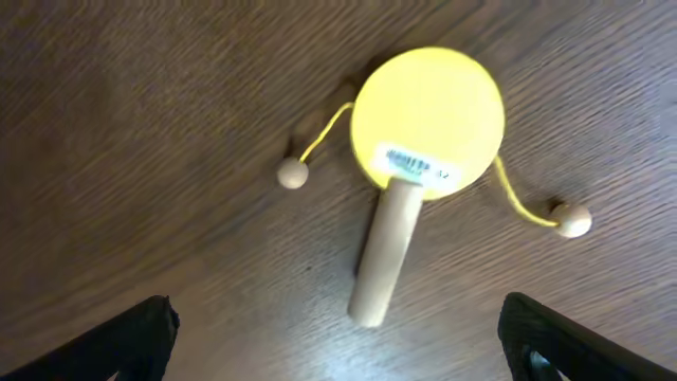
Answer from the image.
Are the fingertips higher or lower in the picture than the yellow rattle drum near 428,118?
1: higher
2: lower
2
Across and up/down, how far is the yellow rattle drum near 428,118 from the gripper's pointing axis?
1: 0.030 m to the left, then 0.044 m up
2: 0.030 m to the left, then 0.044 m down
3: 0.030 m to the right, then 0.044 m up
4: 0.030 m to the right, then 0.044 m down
3
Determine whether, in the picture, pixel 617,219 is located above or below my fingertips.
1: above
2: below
1
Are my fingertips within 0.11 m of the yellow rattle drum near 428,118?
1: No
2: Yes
2
